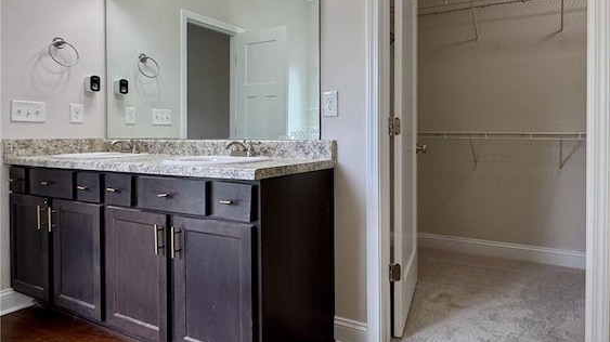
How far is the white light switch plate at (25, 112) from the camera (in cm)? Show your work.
Edge pixels: (10, 111), (45, 112)
True size: about 20.6 cm
Apparent size = sqrt((45 - 10)^2 + (112 - 111)^2) = 35 px
Focal length: about 400 px
Distance = focal length * true size / apparent size = 400 * 20.6 / 35 = 235.4 cm
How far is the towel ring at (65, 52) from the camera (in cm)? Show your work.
Edge pixels: (49, 44), (78, 62)
True size: about 21.2 cm
Apparent size = sqrt((78 - 49)^2 + (62 - 44)^2) = 34 px
Distance = focal length * true size / apparent size = 400 * 21.2 / 34 = 249.4 cm
